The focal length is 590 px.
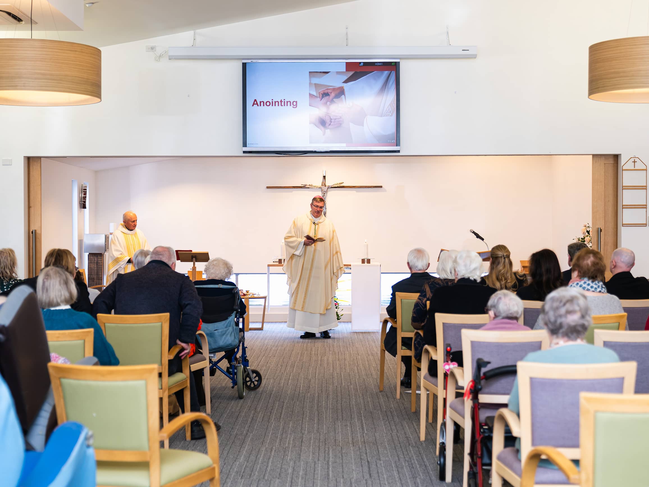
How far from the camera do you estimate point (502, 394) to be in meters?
2.72

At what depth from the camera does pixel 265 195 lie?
11211 millimetres

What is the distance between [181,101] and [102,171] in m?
5.66

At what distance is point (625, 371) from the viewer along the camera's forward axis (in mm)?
1938

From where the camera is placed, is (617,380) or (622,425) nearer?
(622,425)

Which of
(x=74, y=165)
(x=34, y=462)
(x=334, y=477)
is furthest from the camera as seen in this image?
(x=74, y=165)

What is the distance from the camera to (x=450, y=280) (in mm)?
4207

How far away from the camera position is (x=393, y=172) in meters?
11.1

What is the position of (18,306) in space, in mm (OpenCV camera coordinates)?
(-659, 135, 1278)

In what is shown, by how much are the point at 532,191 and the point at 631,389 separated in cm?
954

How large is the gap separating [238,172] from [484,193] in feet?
15.2

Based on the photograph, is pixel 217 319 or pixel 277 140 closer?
pixel 217 319

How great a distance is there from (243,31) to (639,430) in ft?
20.2

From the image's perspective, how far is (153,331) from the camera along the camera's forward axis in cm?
338

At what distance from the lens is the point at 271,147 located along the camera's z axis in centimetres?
662

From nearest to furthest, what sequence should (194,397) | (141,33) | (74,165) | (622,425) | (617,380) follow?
1. (622,425)
2. (617,380)
3. (194,397)
4. (141,33)
5. (74,165)

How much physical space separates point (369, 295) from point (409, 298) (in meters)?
3.58

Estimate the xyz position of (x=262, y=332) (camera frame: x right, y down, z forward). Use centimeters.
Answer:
(-85, 123, 818)

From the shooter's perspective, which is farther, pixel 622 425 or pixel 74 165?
pixel 74 165

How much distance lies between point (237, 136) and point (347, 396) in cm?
328

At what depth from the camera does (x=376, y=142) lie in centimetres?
663

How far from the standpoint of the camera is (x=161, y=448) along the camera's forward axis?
2.49 metres

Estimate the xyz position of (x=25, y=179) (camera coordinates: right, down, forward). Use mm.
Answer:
(-3359, -714, 6680)
